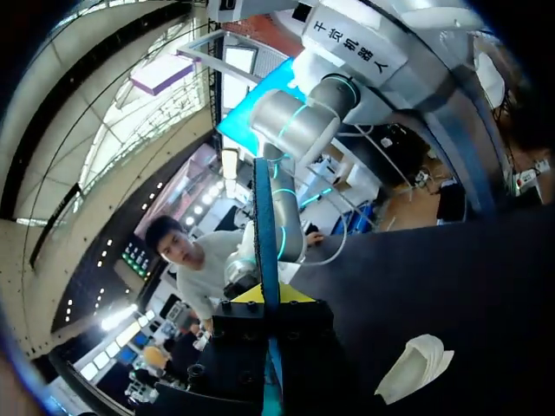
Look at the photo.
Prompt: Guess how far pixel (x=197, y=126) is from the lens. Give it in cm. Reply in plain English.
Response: Pixel (x=197, y=126) appears at a camera distance of 562.2 centimeters.

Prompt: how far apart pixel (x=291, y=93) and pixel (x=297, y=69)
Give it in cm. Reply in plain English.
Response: The Euclidean distance from pixel (x=291, y=93) to pixel (x=297, y=69) measures 105.1 centimeters.

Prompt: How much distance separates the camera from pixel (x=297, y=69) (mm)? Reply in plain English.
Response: Seen from the camera, pixel (x=297, y=69) lies at a depth of 442 millimeters.

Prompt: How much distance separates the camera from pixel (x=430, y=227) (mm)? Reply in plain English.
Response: Seen from the camera, pixel (x=430, y=227) lies at a depth of 383 millimeters.

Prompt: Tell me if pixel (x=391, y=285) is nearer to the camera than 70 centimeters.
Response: Yes.

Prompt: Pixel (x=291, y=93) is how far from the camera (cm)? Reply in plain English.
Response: The distance from the camera to pixel (x=291, y=93) is 132.3 centimeters.

